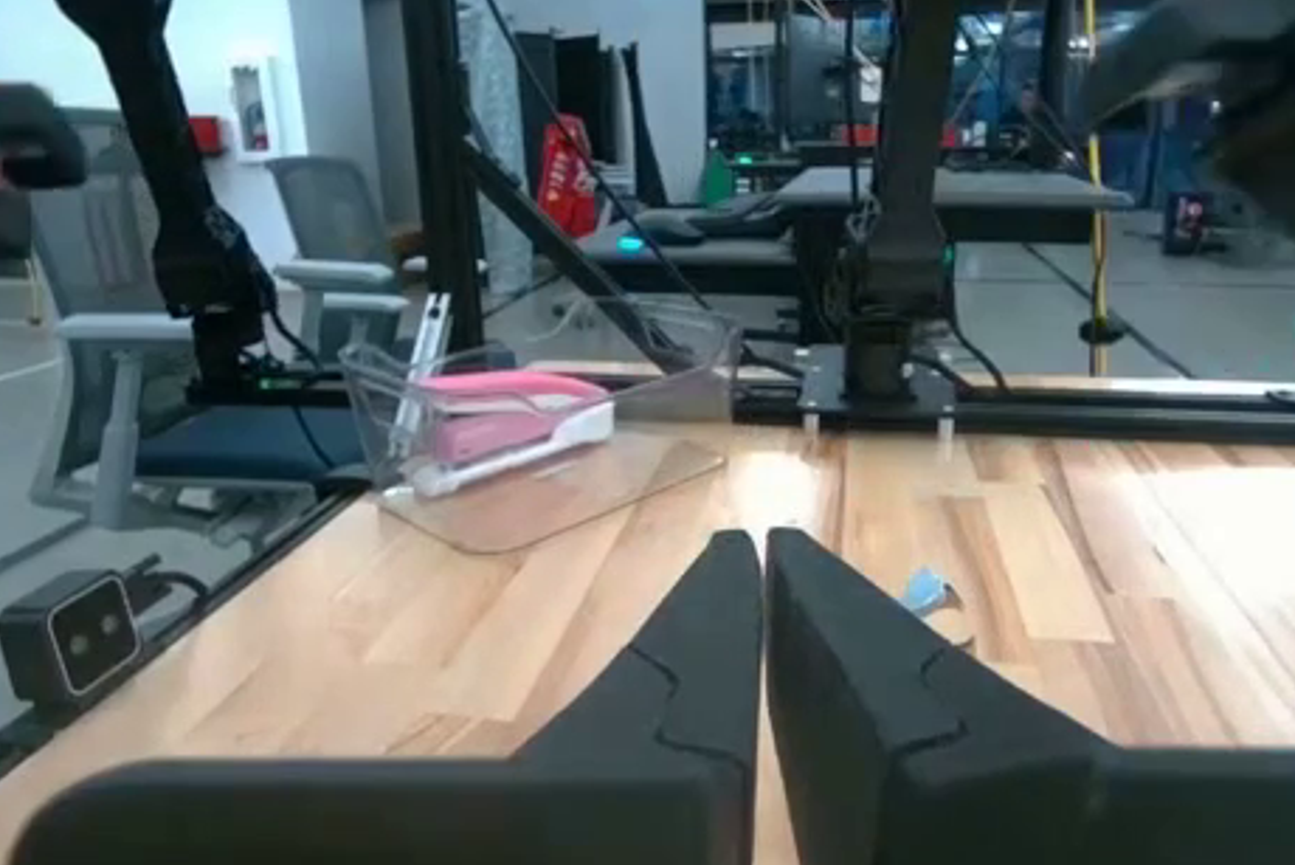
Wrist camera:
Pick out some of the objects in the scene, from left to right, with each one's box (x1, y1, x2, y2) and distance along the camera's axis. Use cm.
1. gray office chair: [31, 110, 363, 544], 149.6 cm
2. fire extinguisher cabinet: [231, 59, 282, 163], 495.0 cm
3. gray office chair: [267, 155, 400, 366], 229.5 cm
4. clear plastic bin: [341, 299, 740, 552], 66.6 cm
5. pink and white object: [408, 372, 614, 496], 64.6 cm

